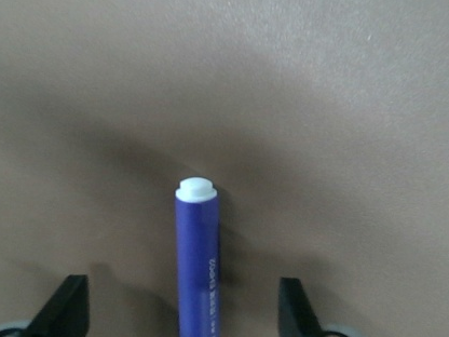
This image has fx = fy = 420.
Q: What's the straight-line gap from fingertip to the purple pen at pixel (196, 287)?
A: About 0.017 m straight-line.
